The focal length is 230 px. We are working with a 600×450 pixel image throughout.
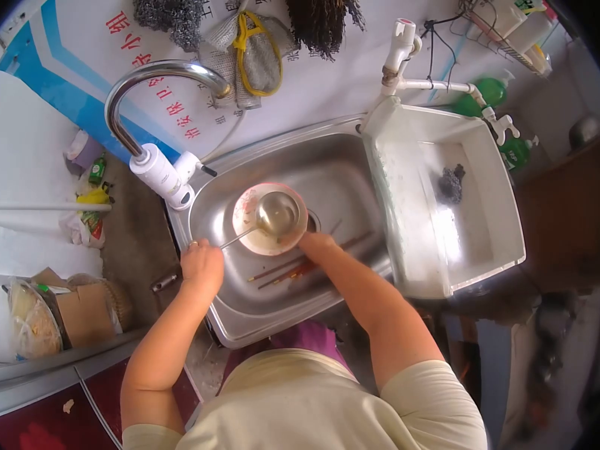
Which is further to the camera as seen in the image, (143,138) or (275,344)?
(275,344)

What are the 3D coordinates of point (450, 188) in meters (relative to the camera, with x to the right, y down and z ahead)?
(0.366, -0.093, 0.469)

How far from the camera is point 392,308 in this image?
280mm

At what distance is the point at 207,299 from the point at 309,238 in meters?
0.27

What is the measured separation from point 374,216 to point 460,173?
28.0 cm

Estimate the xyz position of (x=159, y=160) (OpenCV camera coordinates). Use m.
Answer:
(-0.192, -0.091, 0.267)

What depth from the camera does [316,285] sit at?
1.881 feet

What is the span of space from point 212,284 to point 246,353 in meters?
0.28

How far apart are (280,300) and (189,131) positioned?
41.4 centimetres

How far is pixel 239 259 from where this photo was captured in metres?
0.57

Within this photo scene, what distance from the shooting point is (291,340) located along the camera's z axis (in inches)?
20.23

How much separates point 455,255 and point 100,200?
5.970 ft

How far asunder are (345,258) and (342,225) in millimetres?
246

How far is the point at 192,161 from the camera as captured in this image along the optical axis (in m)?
0.37

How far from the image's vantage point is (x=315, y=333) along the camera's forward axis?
0.55 metres

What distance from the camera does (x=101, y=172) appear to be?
3.949 feet

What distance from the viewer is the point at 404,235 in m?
0.44

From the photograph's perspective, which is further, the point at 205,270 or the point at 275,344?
the point at 275,344

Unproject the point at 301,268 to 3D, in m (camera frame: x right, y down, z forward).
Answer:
(0.005, 0.114, 0.601)

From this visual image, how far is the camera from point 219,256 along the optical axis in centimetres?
37.2
